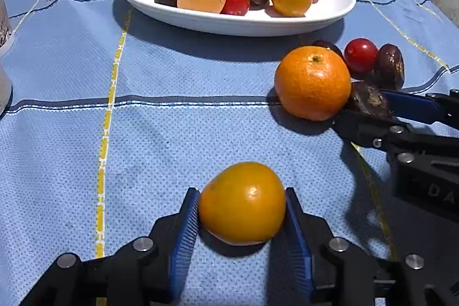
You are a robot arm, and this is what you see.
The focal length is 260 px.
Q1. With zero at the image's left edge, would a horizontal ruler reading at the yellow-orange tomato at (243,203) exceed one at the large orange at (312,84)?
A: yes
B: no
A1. B

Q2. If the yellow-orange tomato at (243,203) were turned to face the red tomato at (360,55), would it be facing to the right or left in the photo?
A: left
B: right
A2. B

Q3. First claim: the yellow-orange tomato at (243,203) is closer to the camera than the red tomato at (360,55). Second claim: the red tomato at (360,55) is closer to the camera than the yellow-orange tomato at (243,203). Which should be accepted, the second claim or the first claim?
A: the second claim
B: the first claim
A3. B

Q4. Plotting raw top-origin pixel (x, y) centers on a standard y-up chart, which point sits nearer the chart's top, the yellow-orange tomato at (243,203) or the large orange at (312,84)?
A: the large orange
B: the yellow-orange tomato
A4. B

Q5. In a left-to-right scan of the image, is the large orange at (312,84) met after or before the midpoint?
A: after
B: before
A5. A

